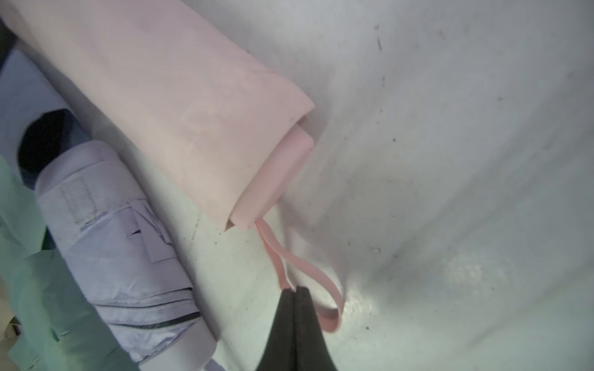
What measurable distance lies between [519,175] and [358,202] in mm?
56

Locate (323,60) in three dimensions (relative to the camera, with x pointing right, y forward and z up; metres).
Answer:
(0.014, 0.095, 0.052)

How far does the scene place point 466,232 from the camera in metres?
0.08

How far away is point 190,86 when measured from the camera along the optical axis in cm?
8.7

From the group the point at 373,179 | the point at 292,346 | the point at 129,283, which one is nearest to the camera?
the point at 292,346

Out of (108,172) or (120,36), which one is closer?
(120,36)

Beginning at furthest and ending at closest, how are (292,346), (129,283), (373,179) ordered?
(129,283) → (373,179) → (292,346)

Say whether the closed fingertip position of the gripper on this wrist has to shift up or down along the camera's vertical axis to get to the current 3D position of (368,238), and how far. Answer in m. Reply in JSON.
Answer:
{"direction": "up", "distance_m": 0.026}

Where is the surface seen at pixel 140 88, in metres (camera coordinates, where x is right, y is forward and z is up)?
(-0.067, 0.092, 0.039)

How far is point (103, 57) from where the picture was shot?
0.10m

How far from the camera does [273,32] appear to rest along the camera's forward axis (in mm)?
102

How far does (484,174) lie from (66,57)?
0.20 meters

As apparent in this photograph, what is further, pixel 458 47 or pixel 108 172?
pixel 108 172

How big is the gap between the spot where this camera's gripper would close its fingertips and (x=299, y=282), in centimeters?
1.9

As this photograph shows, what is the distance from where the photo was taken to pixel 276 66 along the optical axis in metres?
0.10

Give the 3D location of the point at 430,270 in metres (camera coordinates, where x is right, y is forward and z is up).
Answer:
(0.059, 0.089, -0.035)

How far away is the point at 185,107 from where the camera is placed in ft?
0.28

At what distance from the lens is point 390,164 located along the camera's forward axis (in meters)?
0.09

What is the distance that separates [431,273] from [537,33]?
3.42 inches

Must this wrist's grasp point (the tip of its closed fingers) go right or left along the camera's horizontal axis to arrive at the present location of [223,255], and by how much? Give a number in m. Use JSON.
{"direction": "left", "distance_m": 0.046}

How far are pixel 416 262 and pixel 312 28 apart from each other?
107 mm

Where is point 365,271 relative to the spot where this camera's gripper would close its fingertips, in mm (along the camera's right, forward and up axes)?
(34, 5, 11)

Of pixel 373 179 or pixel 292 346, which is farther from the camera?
pixel 373 179

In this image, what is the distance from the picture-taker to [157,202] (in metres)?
0.15

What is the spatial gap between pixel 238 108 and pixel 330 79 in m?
0.04

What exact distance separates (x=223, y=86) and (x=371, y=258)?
97 millimetres

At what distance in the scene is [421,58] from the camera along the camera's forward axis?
0.08m
